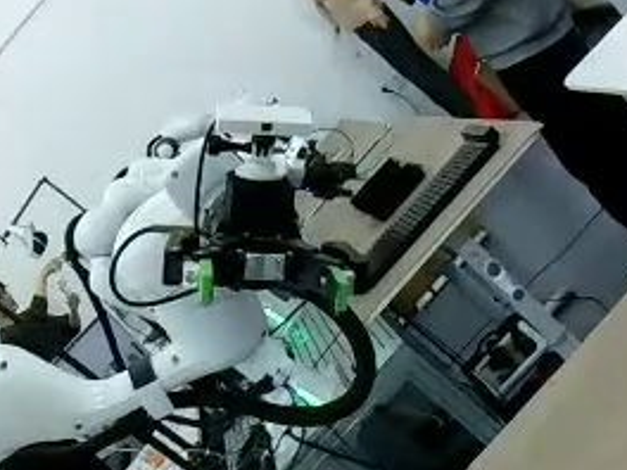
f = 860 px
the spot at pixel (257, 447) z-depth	2.0 meters
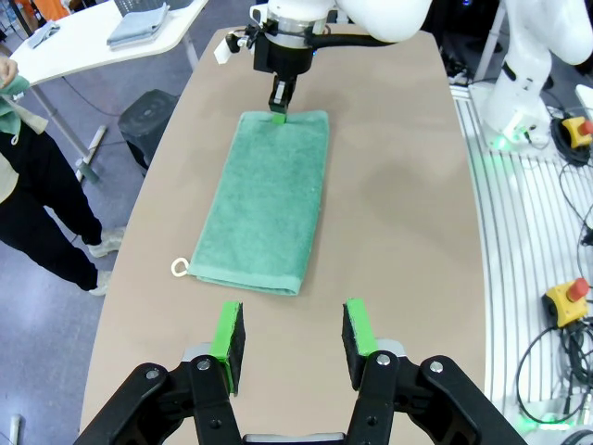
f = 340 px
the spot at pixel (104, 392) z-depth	0.4 meters
